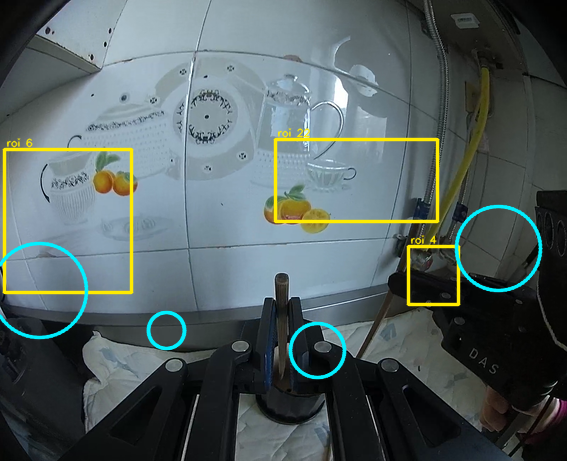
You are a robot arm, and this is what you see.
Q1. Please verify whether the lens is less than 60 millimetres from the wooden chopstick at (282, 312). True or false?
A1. false

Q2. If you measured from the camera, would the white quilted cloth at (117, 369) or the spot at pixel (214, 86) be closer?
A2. the spot at pixel (214, 86)

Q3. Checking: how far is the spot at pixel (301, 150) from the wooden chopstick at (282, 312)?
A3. 212 millimetres

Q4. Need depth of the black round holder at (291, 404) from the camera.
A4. 232 millimetres

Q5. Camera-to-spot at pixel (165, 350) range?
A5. 290 millimetres

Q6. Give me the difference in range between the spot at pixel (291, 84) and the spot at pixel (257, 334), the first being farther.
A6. 128 millimetres

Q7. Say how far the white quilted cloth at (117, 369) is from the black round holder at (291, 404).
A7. 304 millimetres

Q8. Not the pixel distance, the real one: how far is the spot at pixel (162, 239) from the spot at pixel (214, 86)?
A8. 198 millimetres

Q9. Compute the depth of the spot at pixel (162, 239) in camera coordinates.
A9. 250 millimetres

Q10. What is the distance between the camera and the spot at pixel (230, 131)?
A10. 221 millimetres

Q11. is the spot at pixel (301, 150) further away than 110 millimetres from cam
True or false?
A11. true

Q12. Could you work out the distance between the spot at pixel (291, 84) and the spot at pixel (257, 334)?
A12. 267 millimetres

